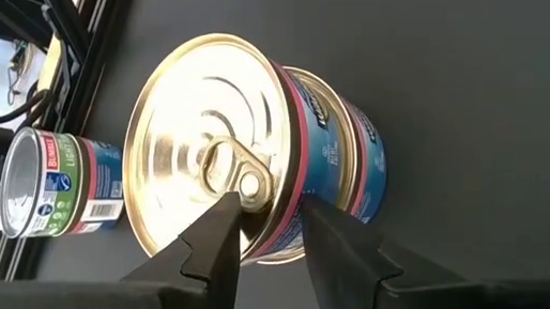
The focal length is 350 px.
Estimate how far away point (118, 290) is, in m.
0.035
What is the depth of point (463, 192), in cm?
13.7
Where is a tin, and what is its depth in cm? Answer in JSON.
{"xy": [50, 174], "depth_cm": 24.9}
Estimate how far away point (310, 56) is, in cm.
19.5
